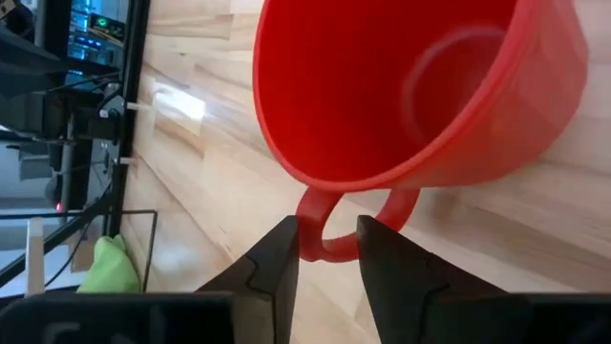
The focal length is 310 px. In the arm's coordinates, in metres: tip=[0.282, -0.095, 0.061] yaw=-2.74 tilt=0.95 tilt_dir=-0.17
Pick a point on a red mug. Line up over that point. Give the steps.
Red mug: pixel (418, 92)
Going straight down, the gripper lands at: (332, 226)
Error right in the image ≈ 0.004 m
Error up in the image ≈ 0.060 m
Image right, in the arm's axes = (cos(yaw), sin(yaw)) = (cos(-2.74), sin(-2.74)) = (-0.920, -0.391)
Image up, in the arm's axes = (-sin(yaw), cos(yaw)) = (0.391, -0.920)
Move = error right · image right + error up · image up = 0.004 · (-0.920, -0.391) + 0.060 · (0.391, -0.920) = (0.020, -0.057) m
Goal = tip + move = (0.282, -0.095) + (0.020, -0.057) = (0.302, -0.152) m
Distance to move = √(0.020² + (-0.057)²) = 0.060 m
Lined up before the move (within 0.02 m)? 0.060 ≥ 0.02, so no
